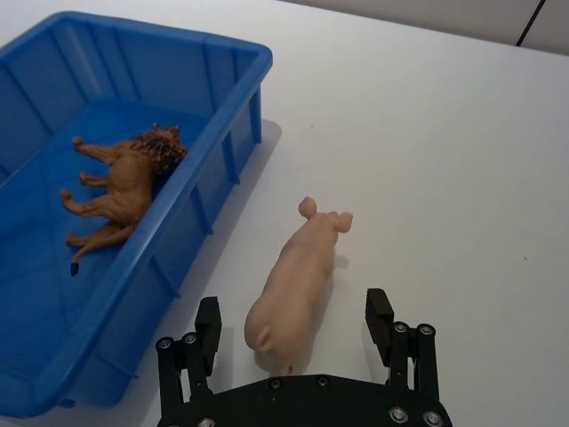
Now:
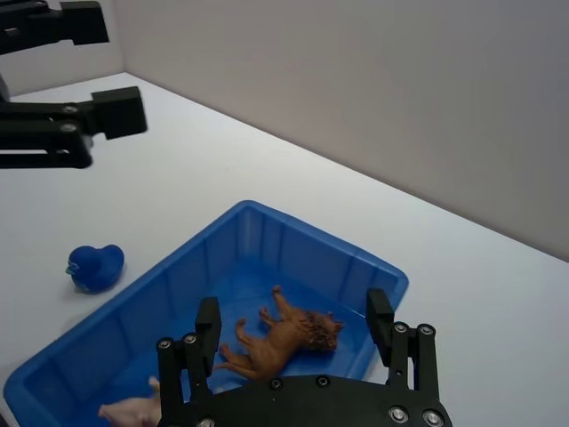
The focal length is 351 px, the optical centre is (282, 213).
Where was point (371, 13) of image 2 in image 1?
out of view
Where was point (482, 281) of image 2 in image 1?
[379, 69]
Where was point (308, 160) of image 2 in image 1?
out of view
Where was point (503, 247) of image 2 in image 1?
[402, 34]
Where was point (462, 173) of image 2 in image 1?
out of view
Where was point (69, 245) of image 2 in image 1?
out of view
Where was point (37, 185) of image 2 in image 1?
out of view
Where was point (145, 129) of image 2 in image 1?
out of view
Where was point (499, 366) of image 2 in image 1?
[397, 139]
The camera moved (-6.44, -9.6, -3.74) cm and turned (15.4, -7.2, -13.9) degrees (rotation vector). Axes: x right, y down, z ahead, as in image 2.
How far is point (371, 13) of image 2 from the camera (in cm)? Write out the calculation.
Match in image 1: out of view, so can't triangulate
Estimated depth ~ 45.2 cm
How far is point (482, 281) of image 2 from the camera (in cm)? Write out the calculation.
Match in image 1: (379, 69)
Lens distortion: small
Corrected for the turn = (379, 69) rotated by (-15.4, 7.2, 13.9) degrees = (441, 197)
Disparity in y = 197 - 281 = -84 px
Pixels from centre = 197 - 213 = -16 px
Depth = (focal length * move down - pixels from centre * move ahead) / disparity = (351 * (-9.6) - (-16) * (-3.74)) / (-84) = (-3369.6 - 59.84) / (-84) = -3429.44 / (-84) = 40.8 cm
